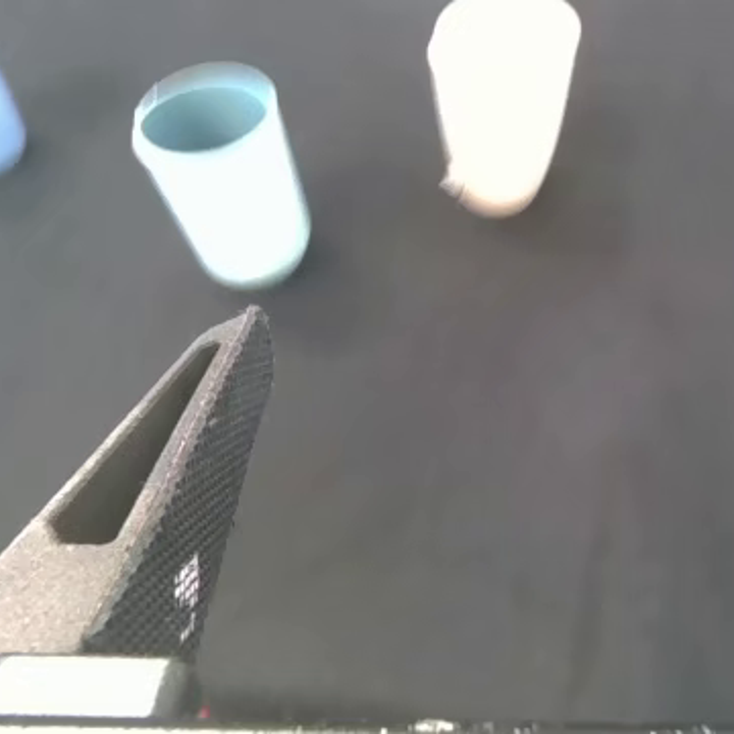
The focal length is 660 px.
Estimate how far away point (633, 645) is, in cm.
29.2
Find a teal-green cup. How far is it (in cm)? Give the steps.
Position in the image: (227, 172)
Edges: (163, 195), (292, 158)
Size in pixels = √((292 - 163)² + (195 - 158)²) = 134 px
Physical size ≈ 6.9 cm
Depth = focal length × physical size / size in pixels = 660 × 6.9 / 134 = 34.0 cm
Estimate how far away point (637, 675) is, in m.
0.286
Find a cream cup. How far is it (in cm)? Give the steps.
Position in the image: (502, 102)
Edges: (437, 109), (565, 109)
Size in pixels = 565 - 437 = 128 px
Physical size ≈ 7.4 cm
Depth = focal length × physical size / size in pixels = 660 × 7.4 / 128 = 38.2 cm
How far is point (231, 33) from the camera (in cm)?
55.1
